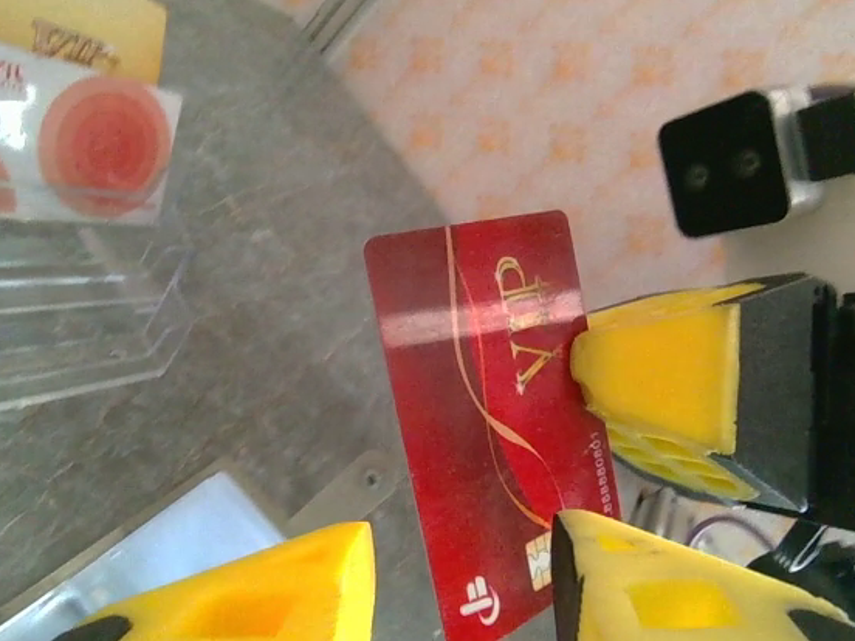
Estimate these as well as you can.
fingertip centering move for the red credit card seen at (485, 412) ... right: 0.3 centimeters, up: 0.1 centimeters
